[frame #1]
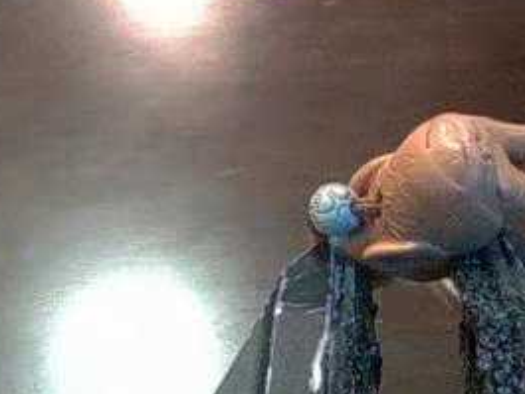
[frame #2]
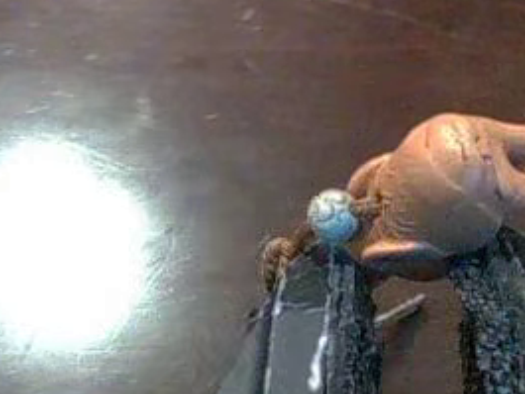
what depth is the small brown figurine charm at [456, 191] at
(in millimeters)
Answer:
84mm
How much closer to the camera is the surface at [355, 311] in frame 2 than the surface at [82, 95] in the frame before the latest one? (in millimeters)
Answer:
233mm
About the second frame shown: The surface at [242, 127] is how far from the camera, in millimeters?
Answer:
211mm
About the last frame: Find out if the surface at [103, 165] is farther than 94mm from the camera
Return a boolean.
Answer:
True
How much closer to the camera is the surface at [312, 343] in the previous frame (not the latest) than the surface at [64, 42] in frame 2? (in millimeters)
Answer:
141mm
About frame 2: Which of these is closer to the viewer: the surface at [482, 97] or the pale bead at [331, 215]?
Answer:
The pale bead at [331, 215]
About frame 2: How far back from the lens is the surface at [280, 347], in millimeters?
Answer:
82mm
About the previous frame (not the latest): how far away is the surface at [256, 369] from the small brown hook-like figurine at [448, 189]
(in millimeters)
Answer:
28mm
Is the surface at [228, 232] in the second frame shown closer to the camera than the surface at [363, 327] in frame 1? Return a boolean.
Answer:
False
